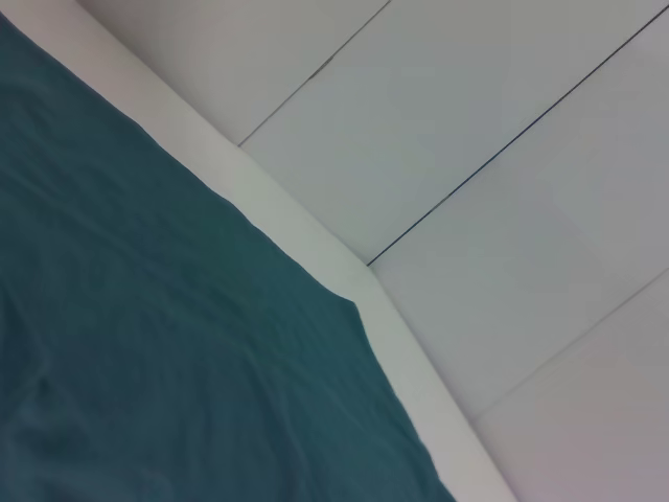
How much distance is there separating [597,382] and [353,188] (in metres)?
0.497

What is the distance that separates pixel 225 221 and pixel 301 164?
45.0 cm

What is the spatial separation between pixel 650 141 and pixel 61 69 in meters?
0.868

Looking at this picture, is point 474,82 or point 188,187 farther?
point 474,82

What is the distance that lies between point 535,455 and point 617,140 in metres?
0.525

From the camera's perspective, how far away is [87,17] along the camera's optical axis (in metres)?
0.787

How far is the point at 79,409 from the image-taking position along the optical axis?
247 millimetres

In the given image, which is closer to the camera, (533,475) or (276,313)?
(276,313)

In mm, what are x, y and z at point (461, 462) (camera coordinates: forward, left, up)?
(745, -155, -241)

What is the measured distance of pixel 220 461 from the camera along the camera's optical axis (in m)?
0.310

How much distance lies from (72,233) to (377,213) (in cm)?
85.5

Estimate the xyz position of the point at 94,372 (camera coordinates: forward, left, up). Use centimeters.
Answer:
(27.8, 10.1, -5.1)

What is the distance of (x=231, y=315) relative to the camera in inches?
18.29

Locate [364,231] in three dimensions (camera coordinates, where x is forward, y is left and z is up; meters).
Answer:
(1.190, -0.069, 0.045)

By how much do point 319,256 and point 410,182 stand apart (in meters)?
0.325

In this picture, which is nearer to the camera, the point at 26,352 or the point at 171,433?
the point at 26,352

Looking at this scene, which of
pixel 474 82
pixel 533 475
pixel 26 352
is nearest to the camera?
pixel 26 352

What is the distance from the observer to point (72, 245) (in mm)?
347

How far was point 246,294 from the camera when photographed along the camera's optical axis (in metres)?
0.525

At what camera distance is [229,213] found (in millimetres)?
650

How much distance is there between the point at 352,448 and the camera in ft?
1.549

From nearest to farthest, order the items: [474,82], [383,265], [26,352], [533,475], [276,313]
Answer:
1. [26,352]
2. [276,313]
3. [533,475]
4. [474,82]
5. [383,265]

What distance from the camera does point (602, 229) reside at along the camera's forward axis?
3.251 feet
